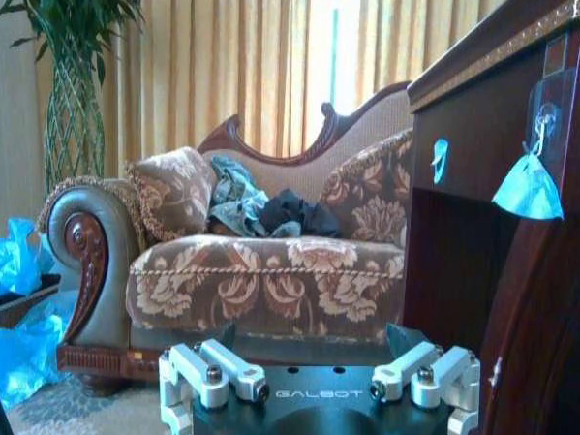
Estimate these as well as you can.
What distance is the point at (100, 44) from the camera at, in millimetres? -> Approx. 1996 millimetres
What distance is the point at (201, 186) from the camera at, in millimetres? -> Approx. 1474 millimetres
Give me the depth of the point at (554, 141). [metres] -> Approx. 0.276 metres
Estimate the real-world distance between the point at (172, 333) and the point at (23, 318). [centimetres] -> Approx. 88.7 centimetres
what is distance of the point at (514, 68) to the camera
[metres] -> Approx. 0.349 metres
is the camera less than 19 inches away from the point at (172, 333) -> Nope
